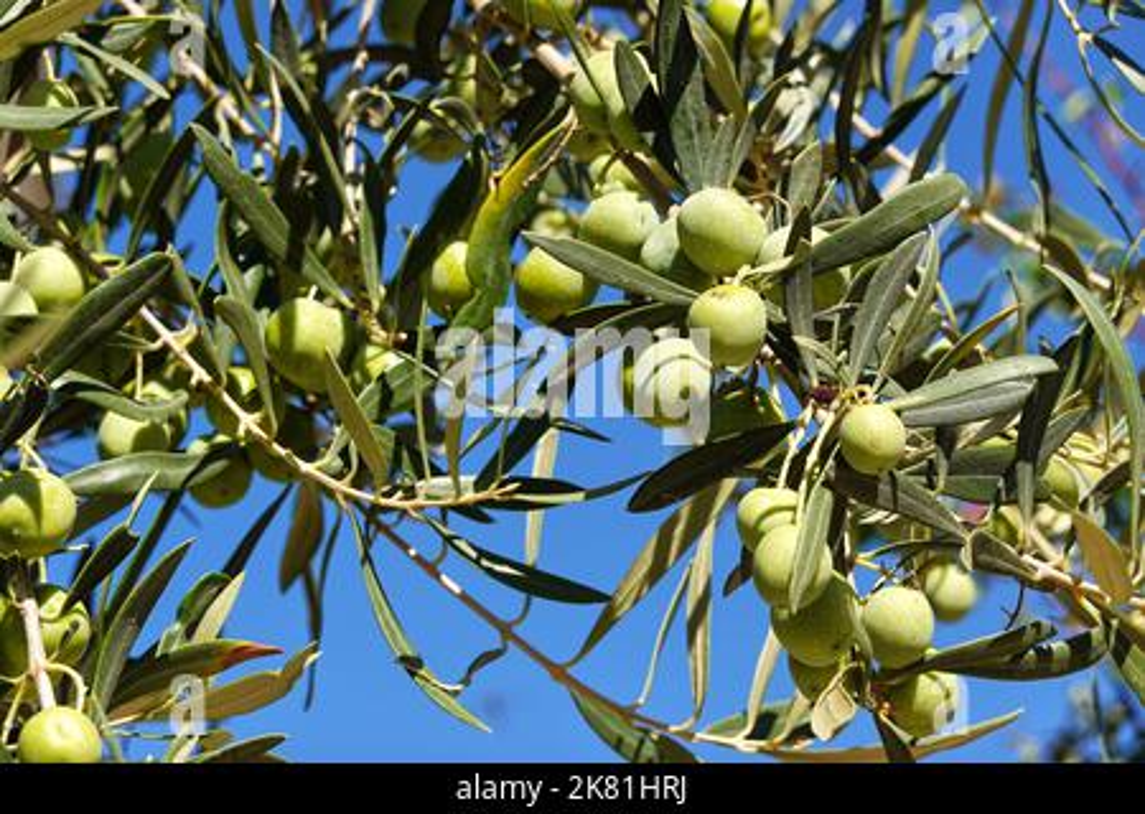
What's the biggest dimension of the unripe olive located at column 604, row 100? [centimeters] Format: JSON

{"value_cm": 2.1}

Figure out whether the narrow green leaf located at column 660, row 558 or the olive cluster located at column 853, row 616 is nearer the camera. Format: JSON

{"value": "olive cluster"}

For a 5.7 centimetres opening, is the olive cluster located at column 853, row 616 narrow enough? Format: JSON

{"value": true}

width of the green olive located at column 309, row 342? [centimeters] Format: JSON

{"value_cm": 2.0}

Could you tell me the width of the narrow green leaf located at column 660, row 558? [centimeters] Format: JSON

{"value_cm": 0.8}

Can you estimate how long the olive leaf located at column 502, row 230 is? [centimeters] Format: JSON

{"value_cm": 4.9}

depth from camera for the green olive located at column 309, row 342
[centimeters] Format: JSON

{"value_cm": 59.5}

If you measured the narrow green leaf located at column 660, row 558 with a tape, what would you get along its longest side? [centimeters] Format: JSON

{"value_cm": 5.5}

